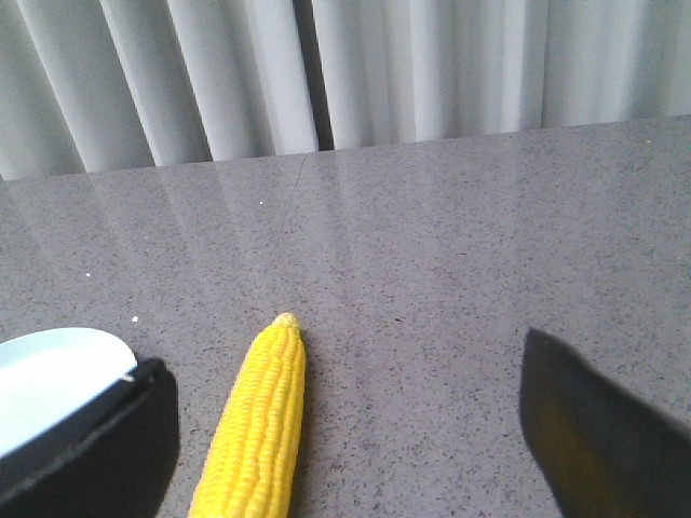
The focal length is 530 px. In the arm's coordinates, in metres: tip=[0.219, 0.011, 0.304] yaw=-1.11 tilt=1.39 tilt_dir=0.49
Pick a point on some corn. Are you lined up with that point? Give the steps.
Corn: at (257, 423)
Spot straight below the gripper: below the image
Gap right in the image ≈ -0.077 m
Gap up in the image ≈ 0.122 m
Image right, in the arm's axes = (cos(yaw), sin(yaw)) = (cos(-1.11), sin(-1.11)) = (0.445, -0.896)
Image up, in the arm's axes = (-sin(yaw), cos(yaw)) = (0.896, 0.445)
Move = gap right × image right + gap up × image up = -0.077 × (0.445, -0.896) + 0.122 × (0.896, 0.445) = (0.075, 0.123) m
New position = tip + move = (0.219, 0.011) + (0.075, 0.123) = (0.294, 0.134) m
Length of the move = √(0.075² + 0.123²) = 0.144 m
Lined up (within 0.02 m)? 0.144 ≥ 0.02, so no
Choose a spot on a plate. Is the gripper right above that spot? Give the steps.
Plate: at (49, 383)
Spot straight below the gripper: below the image
Gap right in the image ≈ -0.265 m
Gap up in the image ≈ 0.217 m
Image right, in the arm's axes = (cos(yaw), sin(yaw)) = (cos(-1.11), sin(-1.11)) = (0.445, -0.896)
Image up, in the arm's axes = (-sin(yaw), cos(yaw)) = (0.896, 0.445)
Move = gap right × image right + gap up × image up = -0.265 × (0.445, -0.896) + 0.217 × (0.896, 0.445) = (0.077, 0.334) m
New position = tip + move = (0.219, 0.011) + (0.077, 0.334) = (0.296, 0.345) m
Length of the move = √(0.077² + 0.334²) = 0.343 m
Lined up (within 0.02 m)? 0.343 ≥ 0.02, so no
